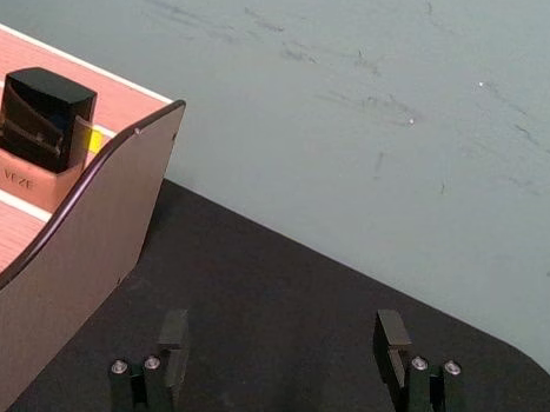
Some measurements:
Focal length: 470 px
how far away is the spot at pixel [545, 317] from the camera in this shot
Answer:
Approx. 45.6 centimeters
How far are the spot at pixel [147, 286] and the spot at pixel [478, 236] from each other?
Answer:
Approx. 30.0 centimeters
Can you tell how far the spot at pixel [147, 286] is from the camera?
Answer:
Approx. 34.1 centimeters
